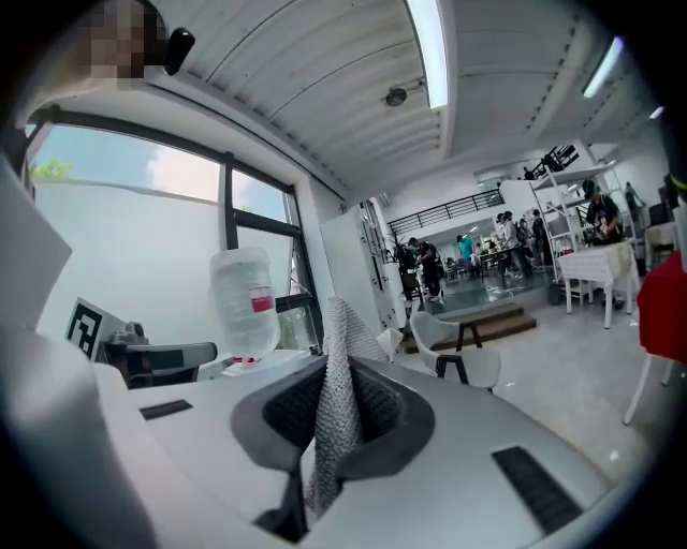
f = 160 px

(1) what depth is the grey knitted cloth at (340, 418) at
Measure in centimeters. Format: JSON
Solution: {"value_cm": 7}
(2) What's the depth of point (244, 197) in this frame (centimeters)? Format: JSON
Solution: {"value_cm": 140}
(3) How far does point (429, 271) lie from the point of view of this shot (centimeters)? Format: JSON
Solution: {"value_cm": 335}
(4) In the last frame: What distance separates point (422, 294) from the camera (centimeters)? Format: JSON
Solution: {"value_cm": 315}
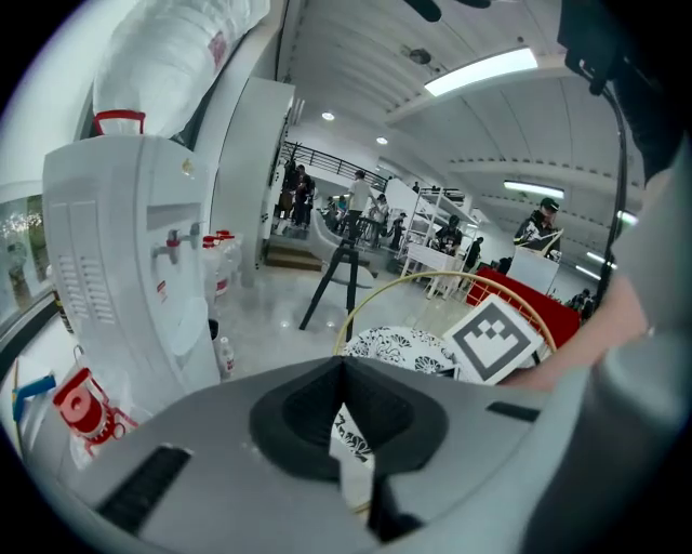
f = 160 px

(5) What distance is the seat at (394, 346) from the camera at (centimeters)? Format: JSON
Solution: {"value_cm": 44}
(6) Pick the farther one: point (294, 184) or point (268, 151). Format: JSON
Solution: {"value": "point (294, 184)"}
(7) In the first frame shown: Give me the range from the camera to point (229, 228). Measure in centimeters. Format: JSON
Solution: {"value_cm": 112}
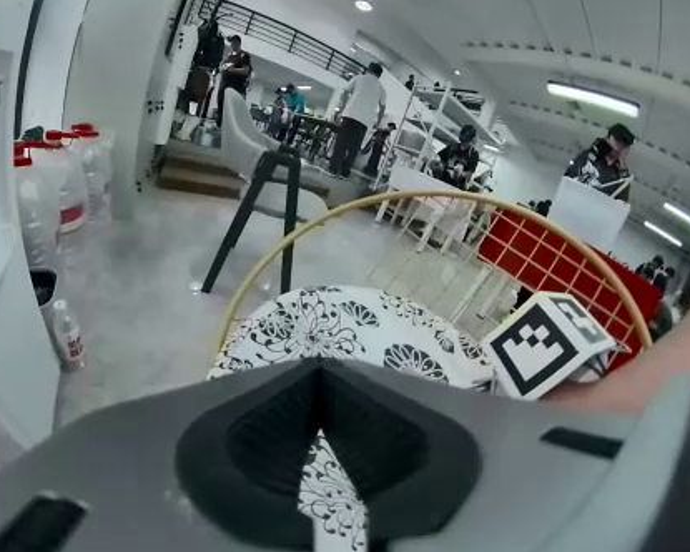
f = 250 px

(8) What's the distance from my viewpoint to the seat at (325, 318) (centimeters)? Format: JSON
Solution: {"value_cm": 38}
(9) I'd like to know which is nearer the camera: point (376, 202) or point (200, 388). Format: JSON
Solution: {"value": "point (200, 388)"}
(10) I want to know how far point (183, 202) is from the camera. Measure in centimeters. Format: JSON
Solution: {"value_cm": 154}
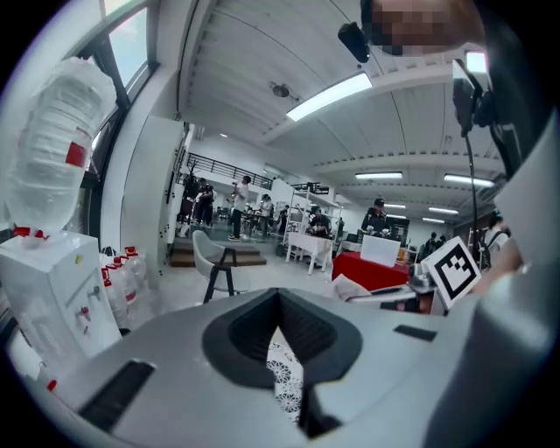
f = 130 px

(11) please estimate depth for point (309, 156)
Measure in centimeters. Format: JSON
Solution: {"value_cm": 341}
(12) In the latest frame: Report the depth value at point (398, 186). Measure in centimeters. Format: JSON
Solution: {"value_cm": 352}
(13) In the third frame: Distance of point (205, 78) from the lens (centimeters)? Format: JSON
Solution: {"value_cm": 197}
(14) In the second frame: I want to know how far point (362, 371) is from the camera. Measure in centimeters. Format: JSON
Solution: {"value_cm": 8}
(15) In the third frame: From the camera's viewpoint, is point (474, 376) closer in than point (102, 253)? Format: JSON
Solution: {"value": true}
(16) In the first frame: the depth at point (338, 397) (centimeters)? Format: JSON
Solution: {"value_cm": 8}
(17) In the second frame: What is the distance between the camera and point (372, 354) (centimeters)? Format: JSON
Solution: {"value_cm": 40}
